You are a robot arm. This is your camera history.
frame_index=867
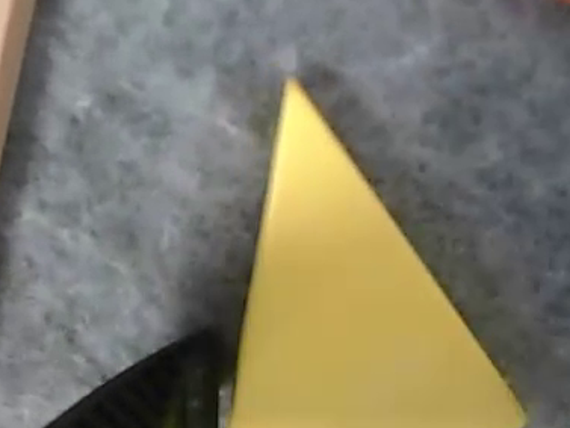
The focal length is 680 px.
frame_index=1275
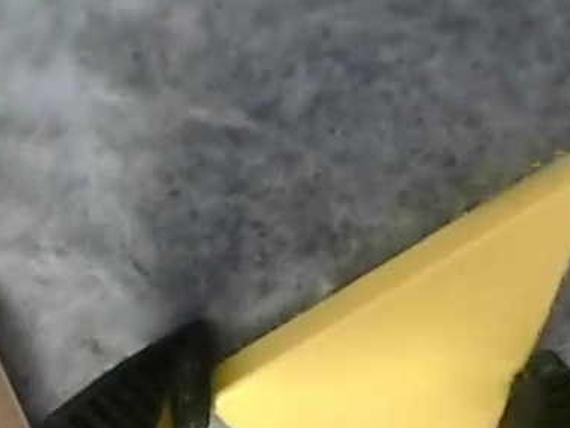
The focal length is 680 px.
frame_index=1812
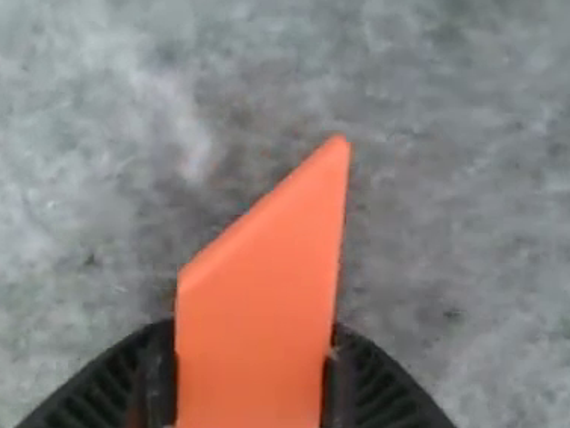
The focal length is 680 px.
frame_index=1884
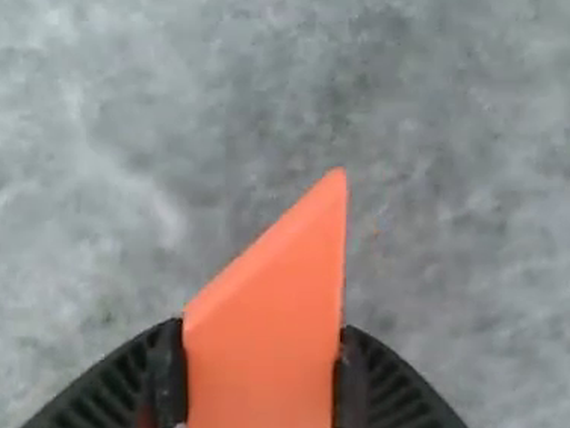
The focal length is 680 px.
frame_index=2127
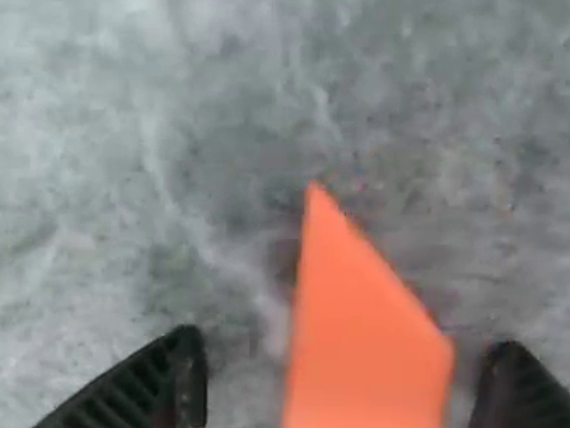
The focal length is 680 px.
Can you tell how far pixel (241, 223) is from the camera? Roughly 4.3 inches.
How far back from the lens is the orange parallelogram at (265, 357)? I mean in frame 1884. Roughly 4.8 inches.
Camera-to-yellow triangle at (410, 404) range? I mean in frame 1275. Roughly 4.5 inches.
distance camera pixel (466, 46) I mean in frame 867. Roughly 4.0 inches.
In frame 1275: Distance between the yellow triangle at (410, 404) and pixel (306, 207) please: Roughly 1.5 inches.
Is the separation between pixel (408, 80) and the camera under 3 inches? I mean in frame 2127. No.
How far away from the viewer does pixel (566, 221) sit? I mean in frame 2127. Roughly 4.4 inches.
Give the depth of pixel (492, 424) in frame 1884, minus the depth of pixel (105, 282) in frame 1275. 2.2 inches.
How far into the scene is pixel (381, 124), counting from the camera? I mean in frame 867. Roughly 4.1 inches.
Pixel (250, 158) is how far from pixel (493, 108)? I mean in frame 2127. Roughly 1.5 inches.
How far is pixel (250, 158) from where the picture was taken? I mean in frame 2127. Roughly 4.2 inches.
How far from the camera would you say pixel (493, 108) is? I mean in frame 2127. Roughly 4.1 inches.
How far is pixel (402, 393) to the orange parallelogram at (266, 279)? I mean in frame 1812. Roughly 1.1 inches.
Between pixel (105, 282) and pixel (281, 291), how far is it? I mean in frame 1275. Roughly 1.1 inches.
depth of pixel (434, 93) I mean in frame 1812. Roughly 4.7 inches.
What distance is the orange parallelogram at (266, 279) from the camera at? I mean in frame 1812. Roughly 4.4 inches.
